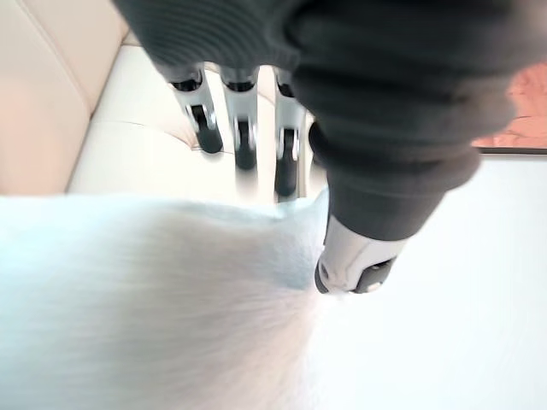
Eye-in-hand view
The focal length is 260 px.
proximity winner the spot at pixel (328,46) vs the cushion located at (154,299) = spot at pixel (328,46)
